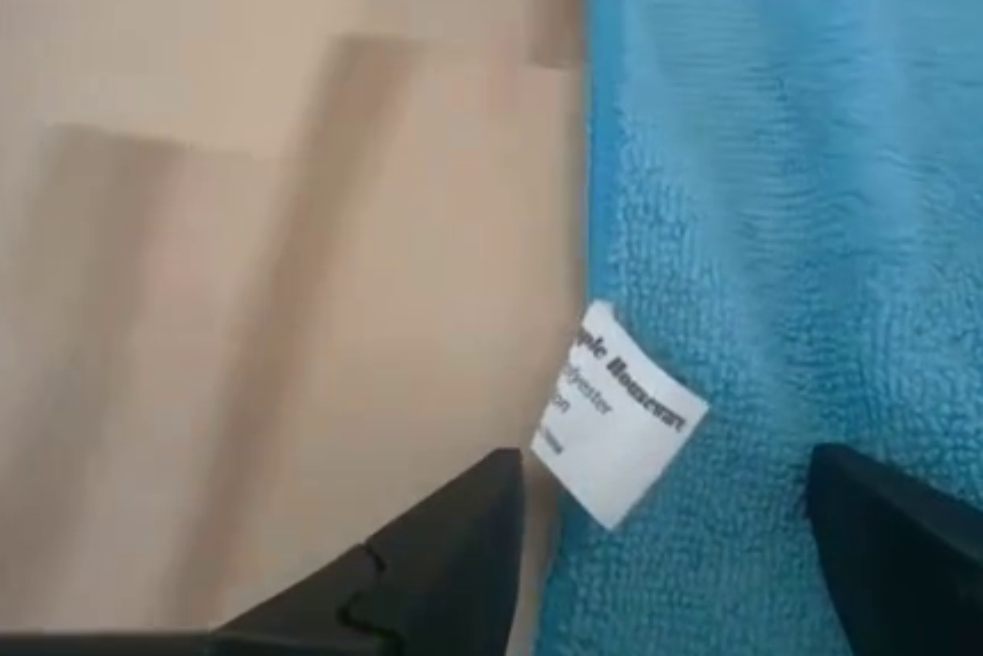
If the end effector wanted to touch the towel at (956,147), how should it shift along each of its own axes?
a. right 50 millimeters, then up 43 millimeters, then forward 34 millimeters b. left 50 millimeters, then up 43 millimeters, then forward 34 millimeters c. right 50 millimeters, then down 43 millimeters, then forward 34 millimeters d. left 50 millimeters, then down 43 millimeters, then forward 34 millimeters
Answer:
a
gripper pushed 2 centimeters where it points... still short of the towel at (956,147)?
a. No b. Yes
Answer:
b
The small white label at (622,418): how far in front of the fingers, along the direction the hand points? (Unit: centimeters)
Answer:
0.5 centimeters
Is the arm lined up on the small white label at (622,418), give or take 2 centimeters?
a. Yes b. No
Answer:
a
